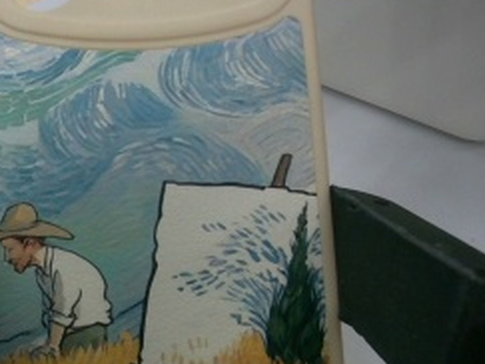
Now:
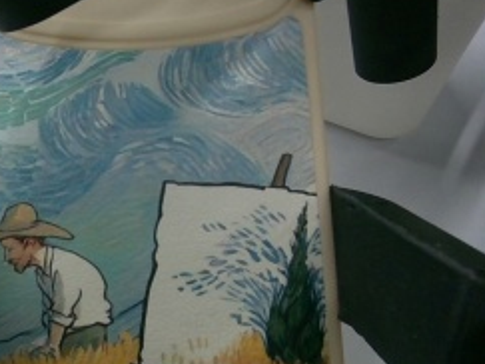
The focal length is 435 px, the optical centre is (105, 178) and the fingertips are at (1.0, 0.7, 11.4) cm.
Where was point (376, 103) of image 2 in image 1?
[462, 101]
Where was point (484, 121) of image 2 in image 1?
out of view
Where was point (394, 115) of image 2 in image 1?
out of view
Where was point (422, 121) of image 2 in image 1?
out of view
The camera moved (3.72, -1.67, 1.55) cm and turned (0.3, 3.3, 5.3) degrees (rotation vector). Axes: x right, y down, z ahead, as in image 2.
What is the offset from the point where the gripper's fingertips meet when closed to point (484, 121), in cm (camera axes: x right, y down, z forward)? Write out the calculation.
In image 1: out of view, so can't triangulate
Depth by eye ≈ 25.1 cm
Right of the camera ≈ 22.1 cm
Down from the camera ≈ -3.4 cm
Offset = (right, down, depth) - fingertips = (22.1, -3.4, 25.1) - (1.0, 0.7, 11.4) = (21.1, -4.1, 13.7) cm
Between the fingers? no
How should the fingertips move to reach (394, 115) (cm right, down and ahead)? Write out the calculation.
In image 1: out of view, so can't triangulate
Depth by eye ≈ 22.9 cm
Right of the camera = (x - centre x) × depth / focal length = (394 - 105) × 22.9 / 435 = 15.2 cm
Down from the camera = (y - centre y) × depth / focal length = (115 - 178) × 22.9 / 435 = -3.3 cm
Offset = (right, down, depth) - fingertips = (15.2, -3.3, 22.9) - (1.0, 0.7, 11.4) = (14.2, -4.0, 11.5) cm
Between the fingers? no
